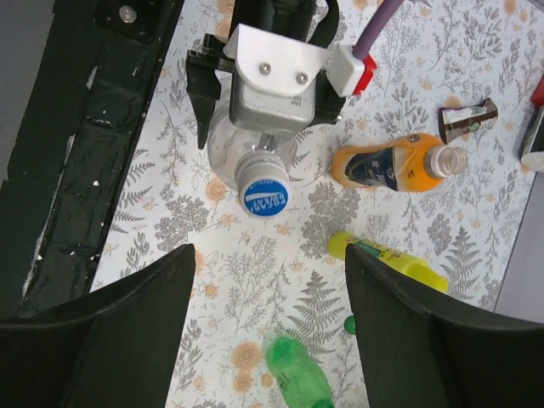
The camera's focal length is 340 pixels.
Of the green bottle at column 297, row 374 or the orange bottle at column 387, row 166, which would a right-moving sweep hit last?
Options: the green bottle | the orange bottle
the orange bottle

If the camera's view of one object were obstructed by the other after lining them up, which would be getting obstructed, the blue cap at column 263, row 194 or the green bottle at column 297, row 374?
Options: the blue cap | the green bottle
the green bottle

If I exchange the positions of the orange bottle at column 387, row 166 and the blue cap at column 263, row 194, which way does the blue cap at column 263, row 194 travel in this photo, left or right?
Options: left | right
right

Would a student be correct in claiming the camera is closer to the green bottle at column 297, row 374 than to the blue cap at column 263, row 194?
Options: yes | no
no

If a loop walks image rows from top to bottom, which of the orange bottle at column 387, row 166 or the green bottle at column 297, row 374 does it hit first?
Options: the orange bottle | the green bottle
the orange bottle

